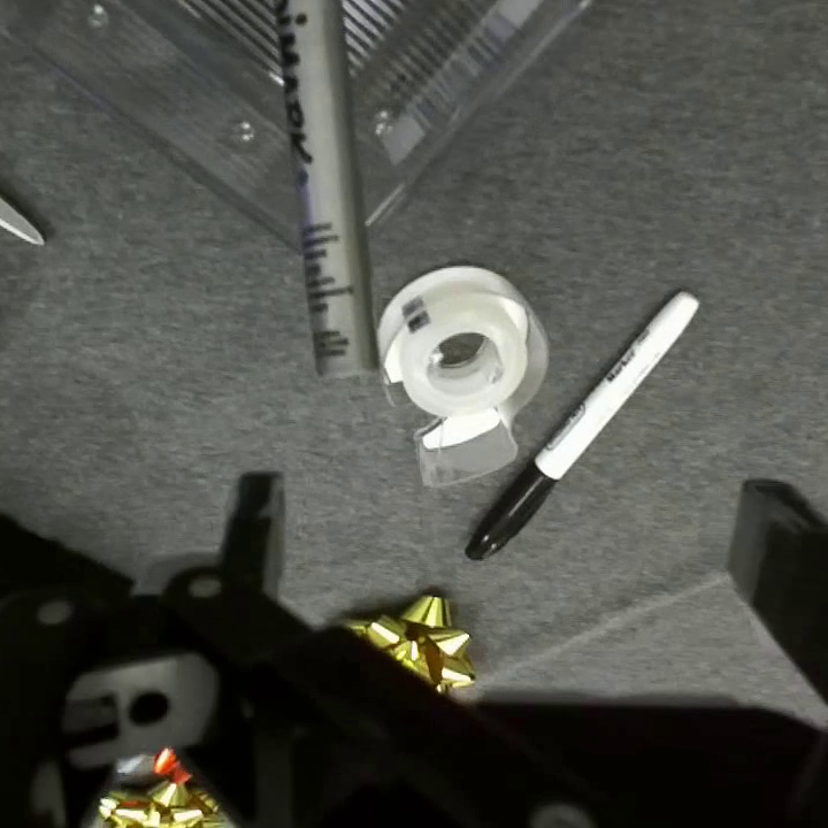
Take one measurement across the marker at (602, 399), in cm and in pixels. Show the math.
Actual size: about 13.7 cm
Edges: (473, 558), (690, 294)
Size in the image = sqrt((690 - 473)^2 + (558 - 294)^2) = 342 px
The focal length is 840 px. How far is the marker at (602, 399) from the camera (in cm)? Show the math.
Depth = focal length * actual size / size in the image = 840 * 13.7 / 342 = 33.6 cm
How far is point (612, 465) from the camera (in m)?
0.351
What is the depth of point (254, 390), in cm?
30.9
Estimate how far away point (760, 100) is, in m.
0.271
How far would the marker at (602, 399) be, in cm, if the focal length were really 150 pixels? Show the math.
Depth = focal length * actual size / size in the image = 150 * 13.7 / 342 = 6.0 cm
